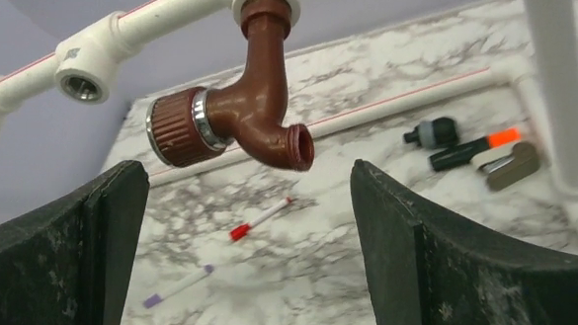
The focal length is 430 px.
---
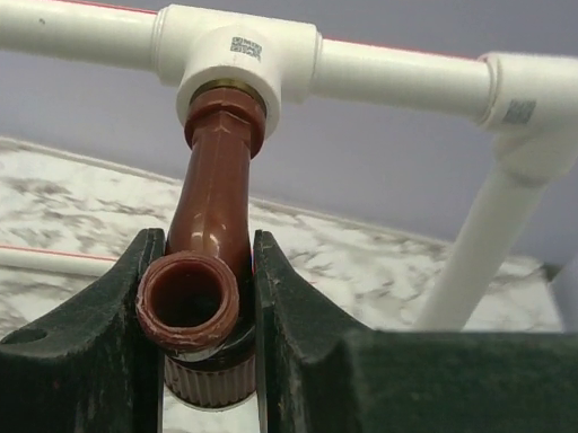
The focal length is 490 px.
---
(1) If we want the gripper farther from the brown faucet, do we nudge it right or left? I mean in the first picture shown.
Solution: right
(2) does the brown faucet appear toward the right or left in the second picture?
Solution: left
